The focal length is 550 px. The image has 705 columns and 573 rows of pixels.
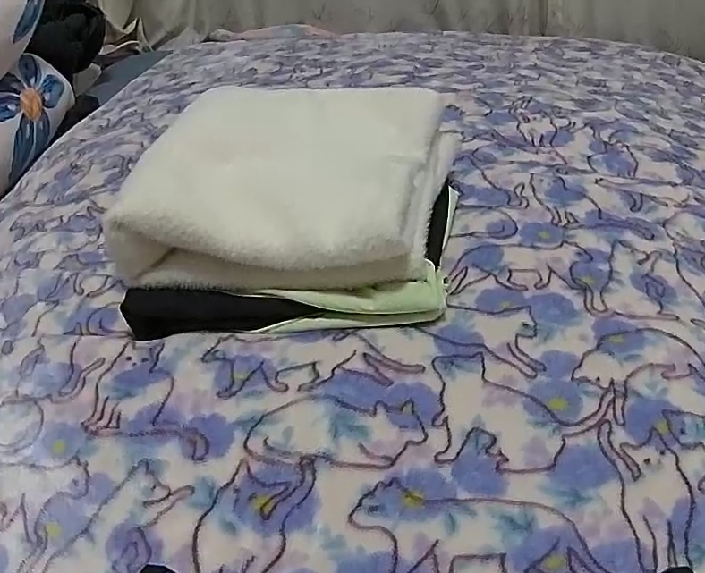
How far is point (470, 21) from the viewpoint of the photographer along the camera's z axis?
131.9 centimetres

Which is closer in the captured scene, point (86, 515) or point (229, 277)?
point (86, 515)

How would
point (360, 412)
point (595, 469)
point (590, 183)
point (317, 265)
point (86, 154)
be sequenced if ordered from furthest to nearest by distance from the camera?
point (86, 154) > point (590, 183) > point (317, 265) > point (360, 412) > point (595, 469)

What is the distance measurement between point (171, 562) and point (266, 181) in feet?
1.035

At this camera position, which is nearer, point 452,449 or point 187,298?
point 452,449

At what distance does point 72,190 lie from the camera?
0.711 m

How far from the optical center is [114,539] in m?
0.294

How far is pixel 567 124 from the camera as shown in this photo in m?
0.729

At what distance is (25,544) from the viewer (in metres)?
0.288

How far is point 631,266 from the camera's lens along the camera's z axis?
48.2cm

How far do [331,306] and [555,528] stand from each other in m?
0.236

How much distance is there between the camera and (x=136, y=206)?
0.421 meters

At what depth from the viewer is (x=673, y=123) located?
753 millimetres

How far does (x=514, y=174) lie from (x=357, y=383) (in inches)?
14.03

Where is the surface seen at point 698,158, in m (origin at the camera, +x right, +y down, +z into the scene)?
(0.476, -0.210, 0.663)

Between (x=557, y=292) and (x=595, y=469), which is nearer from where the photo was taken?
(x=595, y=469)

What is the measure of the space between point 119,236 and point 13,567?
260 mm

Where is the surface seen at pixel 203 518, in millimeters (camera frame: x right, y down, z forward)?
(-93, 135, 303)

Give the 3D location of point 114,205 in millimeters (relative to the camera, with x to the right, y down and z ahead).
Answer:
(-195, -75, 423)

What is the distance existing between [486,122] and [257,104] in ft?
1.049

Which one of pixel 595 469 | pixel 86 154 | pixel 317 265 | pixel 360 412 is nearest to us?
pixel 595 469

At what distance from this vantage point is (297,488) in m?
0.317

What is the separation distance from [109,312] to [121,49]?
1.150 m
